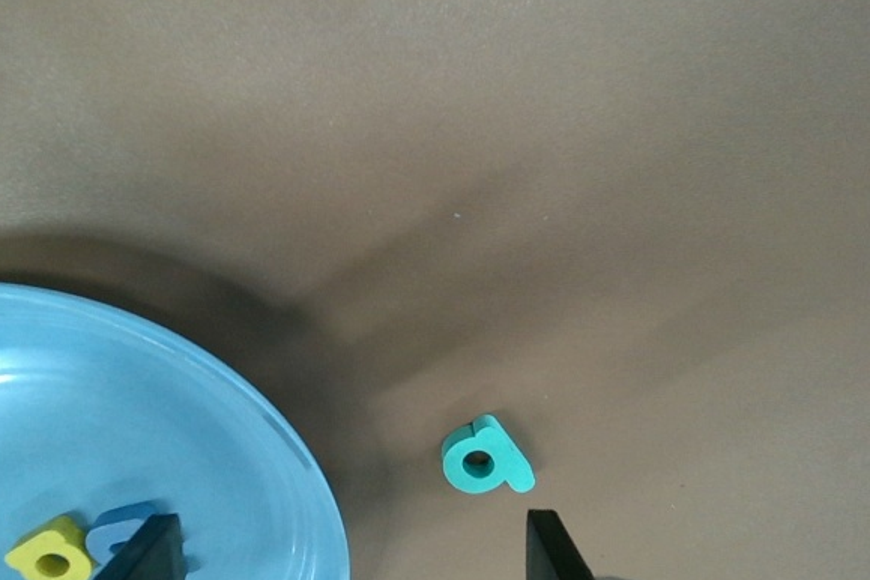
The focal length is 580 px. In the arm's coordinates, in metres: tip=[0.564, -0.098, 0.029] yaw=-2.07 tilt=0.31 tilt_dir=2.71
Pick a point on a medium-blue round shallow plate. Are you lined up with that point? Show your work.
Medium-blue round shallow plate: pixel (56, 404)
Going straight down, the gripper lands at: (360, 442)
Offset right in the picture ≈ -0.096 m
Offset up in the picture ≈ 0.022 m
Picture right, in the arm's axes = (cos(yaw), sin(yaw)) = (cos(-2.07), sin(-2.07)) = (-0.479, -0.878)
Picture up, in the arm's axes = (-sin(yaw), cos(yaw)) = (0.878, -0.479)
Move = offset right × picture right + offset up × picture up = -0.096 × (-0.479, -0.878) + 0.022 × (0.878, -0.479) = (0.065, 0.074) m
Target = tip + move = (0.564, -0.098) + (0.065, 0.074) = (0.629, -0.024) m
Length of the move = √(0.065² + 0.074²) = 0.098 m
Lined up (within 0.02 m)? 0.098 ≥ 0.02, so no
